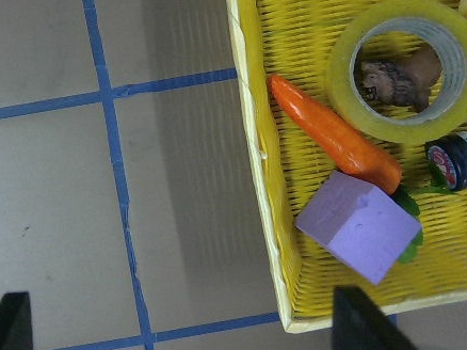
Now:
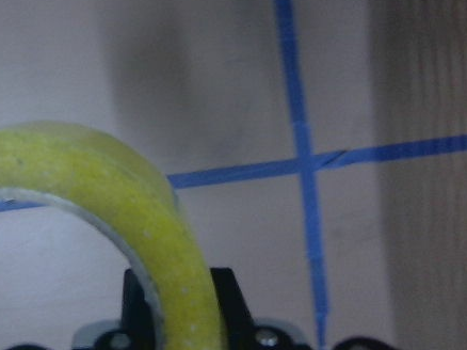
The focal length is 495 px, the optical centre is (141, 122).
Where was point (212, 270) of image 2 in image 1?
on the gripper
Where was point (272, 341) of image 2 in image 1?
on the gripper
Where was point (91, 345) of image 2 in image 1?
on the gripper
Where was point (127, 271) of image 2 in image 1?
on the gripper
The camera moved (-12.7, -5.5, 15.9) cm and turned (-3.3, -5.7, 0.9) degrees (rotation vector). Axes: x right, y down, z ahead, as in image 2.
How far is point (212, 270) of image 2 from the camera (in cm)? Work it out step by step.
In image 1: it moves with the camera, so can't triangulate
Depth: about 15.7 cm
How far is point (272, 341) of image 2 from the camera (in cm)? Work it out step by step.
In image 1: it moves with the camera, so can't triangulate
Depth: about 11.2 cm
